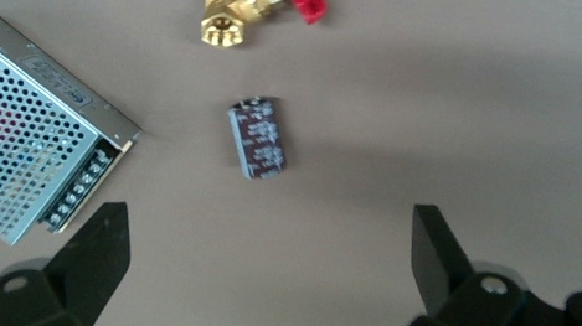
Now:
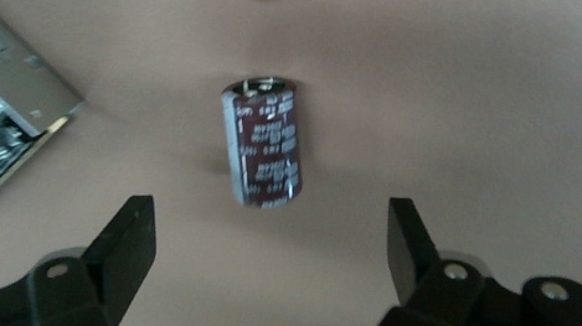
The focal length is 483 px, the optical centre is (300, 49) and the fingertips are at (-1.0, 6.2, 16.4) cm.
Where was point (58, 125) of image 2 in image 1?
[127, 147]
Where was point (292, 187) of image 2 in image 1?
[279, 162]
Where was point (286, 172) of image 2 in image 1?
[273, 153]
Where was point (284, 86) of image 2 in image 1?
[266, 100]
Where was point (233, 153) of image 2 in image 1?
[239, 145]
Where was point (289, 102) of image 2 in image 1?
[270, 109]
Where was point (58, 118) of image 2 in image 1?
[127, 141]
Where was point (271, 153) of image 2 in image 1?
[262, 141]
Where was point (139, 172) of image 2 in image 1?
[182, 171]
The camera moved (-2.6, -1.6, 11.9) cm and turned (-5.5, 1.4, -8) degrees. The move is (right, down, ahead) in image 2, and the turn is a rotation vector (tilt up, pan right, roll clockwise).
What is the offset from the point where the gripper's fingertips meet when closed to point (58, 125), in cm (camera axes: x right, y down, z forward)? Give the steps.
Match in image 1: (127, 147)
Lens distortion: small
Corrected for the turn = (127, 147) rotated by (5.5, -1.4, 8) degrees = (107, 75)
Disparity in y = 75 - 125 = -50 px
Pixels from centre = 75 - 49 = 26 px
Depth = (focal length * move down - pixels from centre * move ahead) / disparity = (483 * (-1.6) - 26 * 11.9) / (-50) = (-772.8 - 309.4) / (-50) = -1082.2 / (-50) = 21.6 cm
Right of the camera = (x - centre x) * depth / focal length = (58 - 300) * 21.6 / 483 = -10.8 cm
Down from the camera = (y - centre y) * depth / focal length = (125 - 49) * 21.6 / 483 = 3.4 cm
Offset = (right, down, depth) - fingertips = (-10.8, 3.4, 21.6) - (-1.0, 6.2, 16.4) = (-9.8, -2.8, 5.2) cm
Would the fingertips close on that exact spot? no
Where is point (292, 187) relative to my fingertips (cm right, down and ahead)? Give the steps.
Match in image 1: (279, 162)
Lens distortion: small
Corrected for the turn = (279, 162) rotated by (5.5, -1.4, 8) degrees = (256, 110)
Disparity in y = 110 - 187 = -77 px
Pixels from centre = 110 - 49 = 61 px
Depth = (focal length * move down - pixels from centre * move ahead) / disparity = (483 * (-1.6) - 61 * 11.9) / (-77) = (-772.8 - 725.9) / (-77) = -1498.7 / (-77) = 19.5 cm
Right of the camera = (x - centre x) * depth / focal length = (292 - 300) * 19.5 / 483 = -0.3 cm
Down from the camera = (y - centre y) * depth / focal length = (187 - 49) * 19.5 / 483 = 5.6 cm
Offset = (right, down, depth) - fingertips = (-0.3, 5.6, 19.5) - (-1.0, 6.2, 16.4) = (0.7, -0.6, 3.1) cm
Would the fingertips close on that exact spot? no
